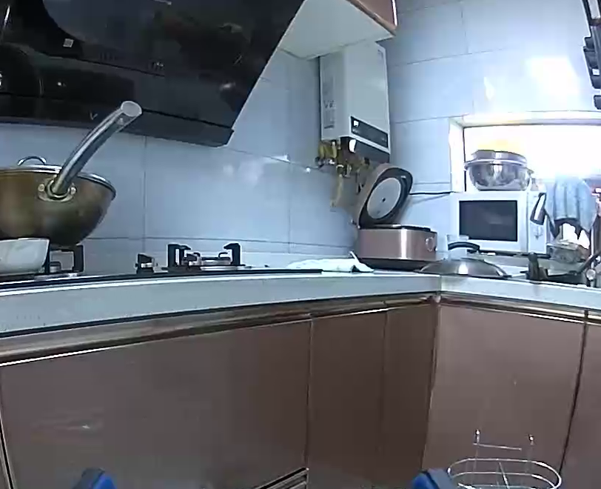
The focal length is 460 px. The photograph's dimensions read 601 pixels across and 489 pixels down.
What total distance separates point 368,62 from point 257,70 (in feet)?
2.536

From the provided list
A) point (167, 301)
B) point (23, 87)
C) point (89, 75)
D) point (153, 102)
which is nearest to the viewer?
point (167, 301)

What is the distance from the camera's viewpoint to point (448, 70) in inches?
74.57

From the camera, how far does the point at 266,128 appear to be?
5.180 ft

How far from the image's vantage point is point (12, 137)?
0.918 m

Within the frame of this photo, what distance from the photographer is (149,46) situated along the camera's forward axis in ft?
3.168

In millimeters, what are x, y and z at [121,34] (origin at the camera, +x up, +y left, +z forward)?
(494, 379, 893)

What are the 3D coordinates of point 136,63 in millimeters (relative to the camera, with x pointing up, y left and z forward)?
(452, 372, 981)

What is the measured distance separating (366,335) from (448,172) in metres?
1.148

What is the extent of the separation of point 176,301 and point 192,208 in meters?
0.763

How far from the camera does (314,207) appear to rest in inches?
69.60

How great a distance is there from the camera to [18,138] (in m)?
0.930

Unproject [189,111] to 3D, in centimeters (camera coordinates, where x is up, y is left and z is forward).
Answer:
(38.1, 29.8, 120.8)

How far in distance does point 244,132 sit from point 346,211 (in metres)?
0.601

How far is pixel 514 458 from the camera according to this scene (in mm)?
1084

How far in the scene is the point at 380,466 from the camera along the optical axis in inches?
42.35

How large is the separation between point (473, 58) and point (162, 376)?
74.11 inches

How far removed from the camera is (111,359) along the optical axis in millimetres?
530

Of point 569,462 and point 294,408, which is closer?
point 294,408

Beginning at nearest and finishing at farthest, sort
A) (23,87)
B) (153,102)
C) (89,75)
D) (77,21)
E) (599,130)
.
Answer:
(77,21) → (23,87) → (89,75) → (153,102) → (599,130)

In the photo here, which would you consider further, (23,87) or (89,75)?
(89,75)

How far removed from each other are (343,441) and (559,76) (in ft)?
5.465

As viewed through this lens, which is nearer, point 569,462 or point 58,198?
point 58,198
